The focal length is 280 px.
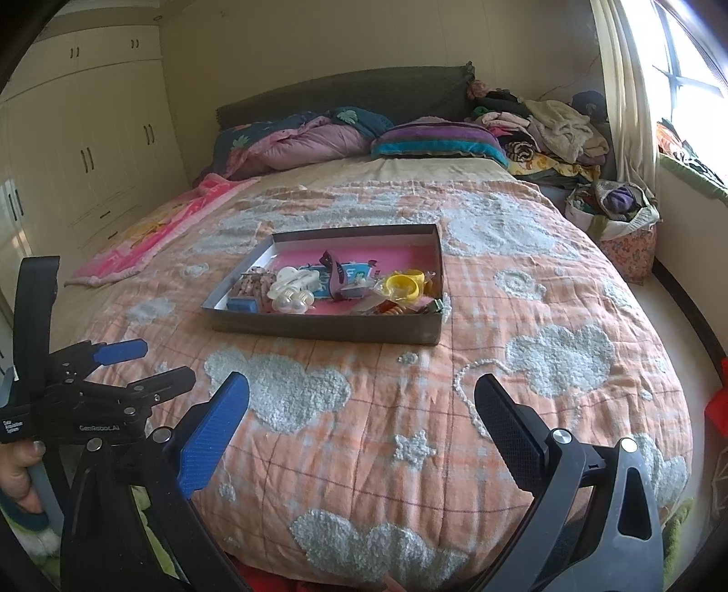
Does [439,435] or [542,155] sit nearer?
[439,435]

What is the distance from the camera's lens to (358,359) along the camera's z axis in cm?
28.7

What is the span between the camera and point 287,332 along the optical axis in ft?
1.031

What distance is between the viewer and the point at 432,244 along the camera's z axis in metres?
0.440

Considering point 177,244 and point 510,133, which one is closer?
point 177,244

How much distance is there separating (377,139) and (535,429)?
4.605 feet

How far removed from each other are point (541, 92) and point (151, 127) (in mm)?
3508

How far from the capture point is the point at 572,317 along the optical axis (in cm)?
27.5

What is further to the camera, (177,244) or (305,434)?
(177,244)

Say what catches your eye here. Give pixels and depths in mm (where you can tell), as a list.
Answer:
- shallow grey box (318,326): 295 mm
- wardrobe (90,135)
- yellow ring (401,284)
- white hair clip (291,280): 367 mm

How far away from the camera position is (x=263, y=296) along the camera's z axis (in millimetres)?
352

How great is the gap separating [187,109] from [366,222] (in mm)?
2856

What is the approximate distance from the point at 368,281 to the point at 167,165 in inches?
119.02

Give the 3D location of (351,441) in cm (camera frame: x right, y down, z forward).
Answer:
(-0.9, 12.2, 21.6)

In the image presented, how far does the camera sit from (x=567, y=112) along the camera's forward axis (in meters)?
1.101

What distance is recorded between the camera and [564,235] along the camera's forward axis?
434 mm

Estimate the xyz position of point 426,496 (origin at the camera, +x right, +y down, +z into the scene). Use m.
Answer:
(0.049, 0.151, 0.170)

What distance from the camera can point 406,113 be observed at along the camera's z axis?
168.6cm
